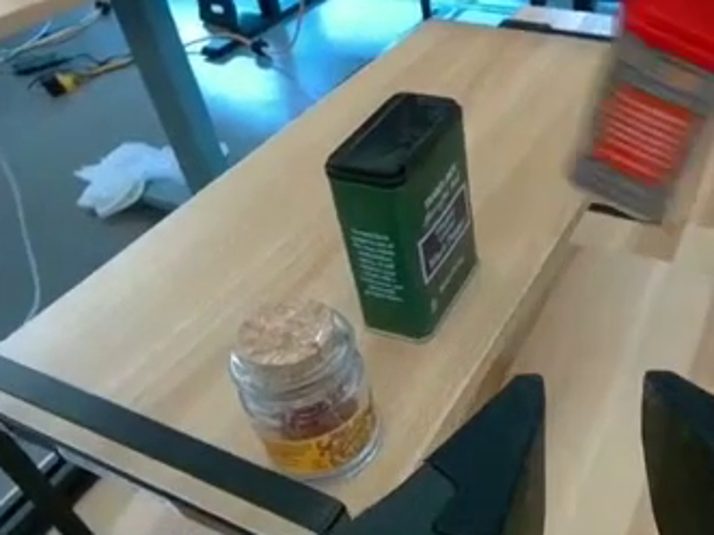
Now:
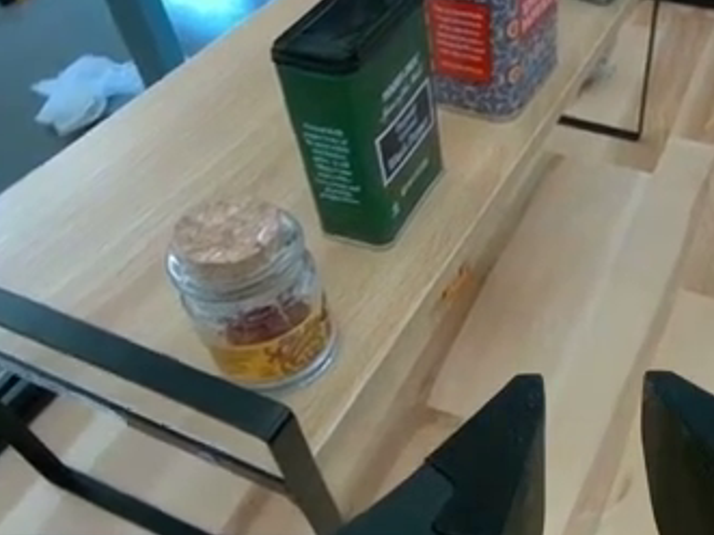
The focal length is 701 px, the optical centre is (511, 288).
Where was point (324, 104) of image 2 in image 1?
[372, 212]
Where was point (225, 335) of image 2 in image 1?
[280, 430]
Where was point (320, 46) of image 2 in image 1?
[370, 161]
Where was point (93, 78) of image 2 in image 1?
[133, 163]
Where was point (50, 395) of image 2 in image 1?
[94, 478]
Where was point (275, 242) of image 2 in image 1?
[329, 343]
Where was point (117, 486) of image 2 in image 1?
out of view
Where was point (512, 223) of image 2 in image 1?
[539, 309]
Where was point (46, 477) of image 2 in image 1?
out of view
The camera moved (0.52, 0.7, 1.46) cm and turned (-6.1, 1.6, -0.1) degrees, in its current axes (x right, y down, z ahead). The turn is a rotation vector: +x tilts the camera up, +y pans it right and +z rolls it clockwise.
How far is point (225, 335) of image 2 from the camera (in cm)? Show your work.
Match in image 1: (280, 430)
Lens distortion: small
With the camera's turn undone = (280, 430) rotated by (6.1, -1.6, 0.1) degrees = (262, 354)
Parallax in x = 262 - 225 = 37 px
Pixels from centre = 262 - 511 = -249 px
Depth = (focal length * move right - pixels from centre * move ahead) / parallax = (701 * 0.52 - (-249) * 1.46) / 37 = (364.52 - (-363.54)) / 37 = 728.06 / 37 = 19.7 cm
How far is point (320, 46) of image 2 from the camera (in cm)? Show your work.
Match in image 1: (370, 161)
Lens distortion: small
With the camera's turn undone = (370, 161) rotated by (6.1, -1.6, 0.1) degrees = (346, 81)
Parallax in y = 81 - 46 = 35 px
Pixels from centre = 81 - 288 = -207 px
Depth = (focal length * move down - pixels from centre * move ahead) / parallax = (701 * 0.7 - (-207) * 1.46) / 35 = (490.7 - (-302.22)) / 35 = 792.92 / 35 = 22.7 cm
